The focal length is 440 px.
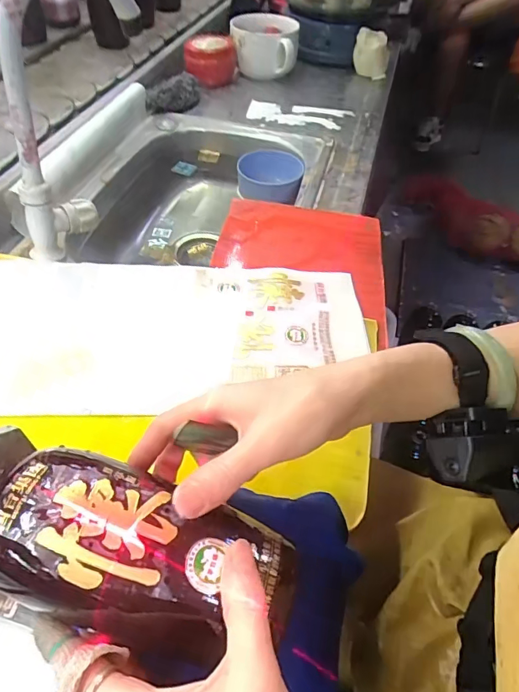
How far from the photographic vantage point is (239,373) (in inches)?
17.31

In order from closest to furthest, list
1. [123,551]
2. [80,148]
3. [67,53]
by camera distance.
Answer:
1. [123,551]
2. [80,148]
3. [67,53]

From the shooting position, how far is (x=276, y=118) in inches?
32.90

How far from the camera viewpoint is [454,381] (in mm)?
298

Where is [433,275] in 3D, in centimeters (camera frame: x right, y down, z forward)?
(64.8, -26.4, 165.1)

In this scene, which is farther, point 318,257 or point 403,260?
point 403,260

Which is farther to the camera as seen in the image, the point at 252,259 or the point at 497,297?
the point at 497,297

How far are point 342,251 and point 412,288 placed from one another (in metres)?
1.122

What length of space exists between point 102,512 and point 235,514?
0.261 ft

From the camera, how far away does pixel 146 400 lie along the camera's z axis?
41.6 centimetres

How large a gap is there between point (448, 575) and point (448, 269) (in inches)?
60.39

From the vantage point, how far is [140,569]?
8.76 inches

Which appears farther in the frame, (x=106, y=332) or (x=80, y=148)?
(x=80, y=148)

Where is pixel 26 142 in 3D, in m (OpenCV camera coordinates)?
(-0.244, -0.213, 0.464)

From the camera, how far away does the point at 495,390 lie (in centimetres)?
30.7

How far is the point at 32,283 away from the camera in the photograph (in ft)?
1.709

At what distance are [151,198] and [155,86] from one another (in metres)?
0.210

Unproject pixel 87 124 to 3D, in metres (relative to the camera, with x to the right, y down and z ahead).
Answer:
(-0.277, -0.356, 0.714)

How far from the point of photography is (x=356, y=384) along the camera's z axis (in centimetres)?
26.4

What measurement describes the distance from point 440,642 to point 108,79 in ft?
3.247

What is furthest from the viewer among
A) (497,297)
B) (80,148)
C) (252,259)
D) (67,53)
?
(497,297)

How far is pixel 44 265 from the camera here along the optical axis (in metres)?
0.536

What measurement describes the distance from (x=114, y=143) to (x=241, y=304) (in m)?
0.453
